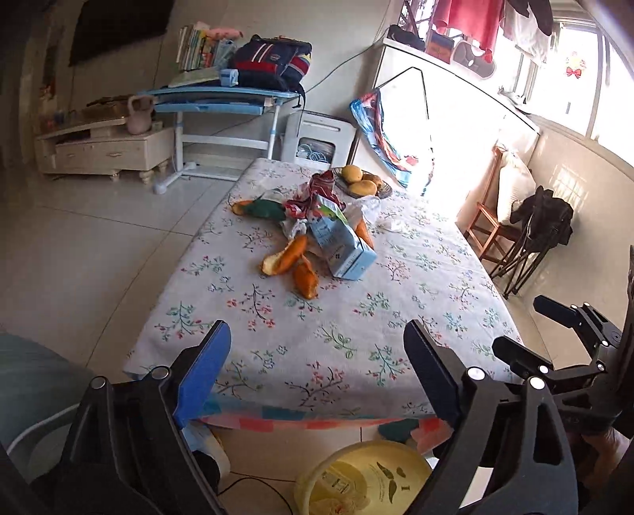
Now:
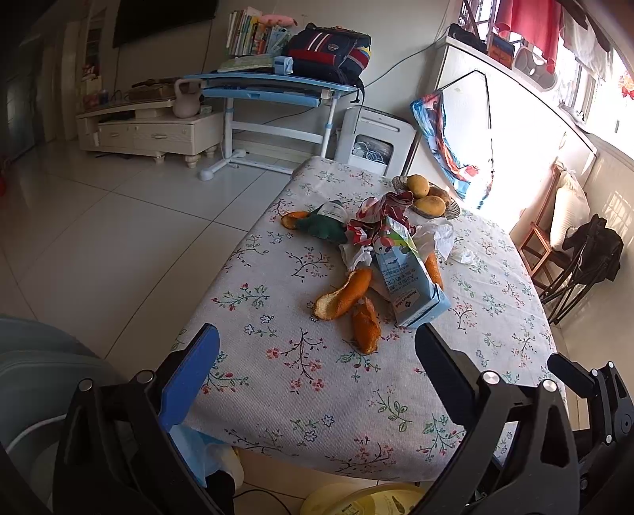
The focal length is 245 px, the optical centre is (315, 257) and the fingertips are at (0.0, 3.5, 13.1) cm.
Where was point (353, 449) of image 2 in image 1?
[307, 373]
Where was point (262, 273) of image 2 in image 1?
[218, 248]
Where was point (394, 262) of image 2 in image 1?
[324, 228]
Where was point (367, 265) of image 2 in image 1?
[303, 233]
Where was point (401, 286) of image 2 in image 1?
[331, 243]
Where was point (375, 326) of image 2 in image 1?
[313, 275]
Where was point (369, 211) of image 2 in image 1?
[304, 194]
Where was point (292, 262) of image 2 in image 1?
[242, 238]
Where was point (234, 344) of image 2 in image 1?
[200, 299]
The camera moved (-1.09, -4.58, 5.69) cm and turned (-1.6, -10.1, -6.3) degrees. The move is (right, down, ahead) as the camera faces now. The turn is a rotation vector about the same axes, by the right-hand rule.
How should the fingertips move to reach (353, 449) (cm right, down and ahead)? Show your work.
Match in image 1: (307, 373)
Lens distortion: too large to triangulate
Depth by eye ≈ 13.6 cm
Right of the camera ≈ 2.7 cm
Down from the camera ≈ 14.0 cm
From the fingertips = (right, down, depth) − fingertips = (2.7, 14.0, 13.6) − (0.0, 3.5, 13.1) = (2.7, 10.5, 0.5) cm
If I closed now, would that point be between the fingertips? no
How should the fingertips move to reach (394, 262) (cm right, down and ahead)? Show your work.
Match in image 1: (324, 228)
Lens distortion: small
Without the rotation = (324, 228) rotated by (1.6, 10.1, 6.3) degrees = (372, 224)
Parallax in y = 224 − 262 = -38 px
Pixels from centre = 224 − 257 = -33 px
Depth = (focal length × move down − pixels from centre × move ahead) / parallax = (245 × (-4.58) − (-33) × 5.69) / (-38) = (-1122.1 − (-187.77)) / (-38) = -934.33 / (-38) = 24.6 cm
Right of the camera ≈ 8.2 cm
Down from the camera ≈ 0.5 cm
From the fingertips = (right, down, depth) − fingertips = (8.2, 0.5, 24.6) − (0.0, 3.5, 13.1) = (8.2, -3.0, 11.5) cm
If I closed now, would that point be between the fingertips? no
